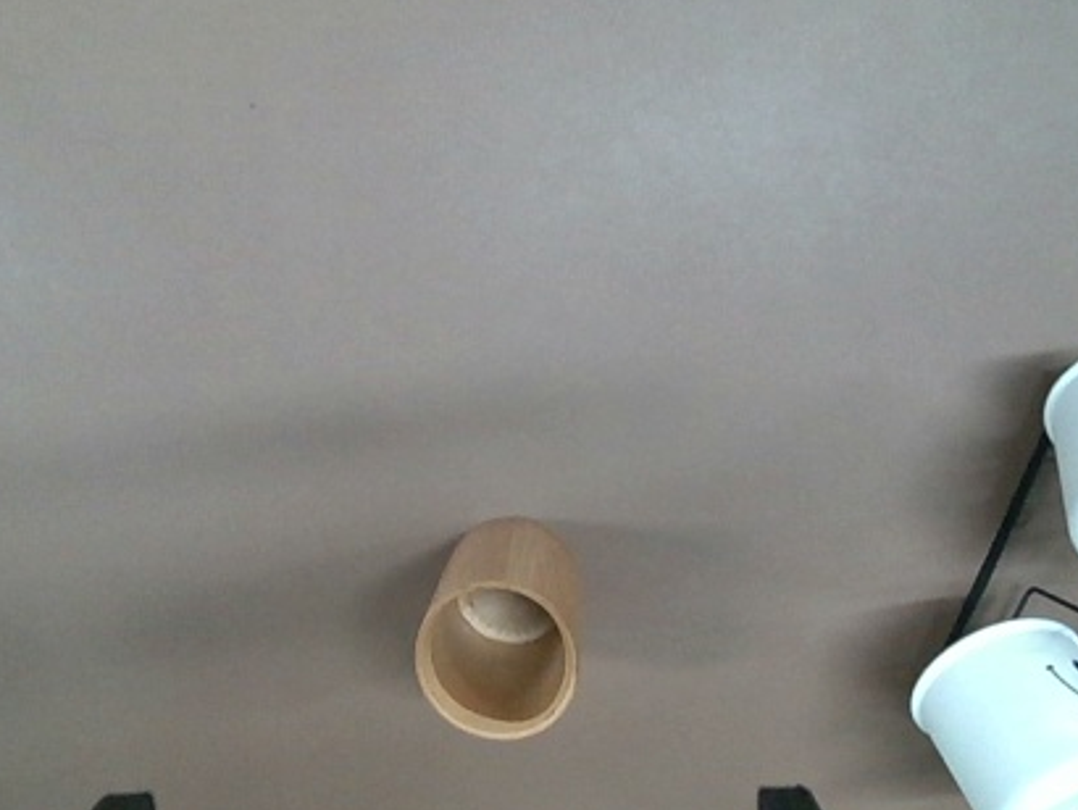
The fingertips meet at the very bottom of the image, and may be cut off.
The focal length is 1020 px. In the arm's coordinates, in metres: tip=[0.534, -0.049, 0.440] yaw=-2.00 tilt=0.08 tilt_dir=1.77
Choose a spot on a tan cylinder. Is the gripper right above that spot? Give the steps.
Tan cylinder: at (498, 635)
Spot straight below the gripper: (553, 409)
Offset right in the picture ≈ -0.033 m
Offset up in the picture ≈ -0.134 m
Picture right, in the arm's axes = (cos(yaw), sin(yaw)) = (cos(-2.00), sin(-2.00)) = (-0.416, -0.909)
Picture up, in the arm's axes = (-sin(yaw), cos(yaw)) = (0.909, -0.416)
Move = offset right × picture right + offset up × picture up = -0.033 × (-0.416, -0.909) + (-0.134) × (0.909, -0.416) = (-0.108, 0.086) m
Target = tip + move = (0.534, -0.049) + (-0.108, 0.086) = (0.426, 0.037) m
Distance to move = √((-0.108)² + 0.086²) = 0.138 m
Lined up (within 0.02 m)? 0.138 ≥ 0.02, so no
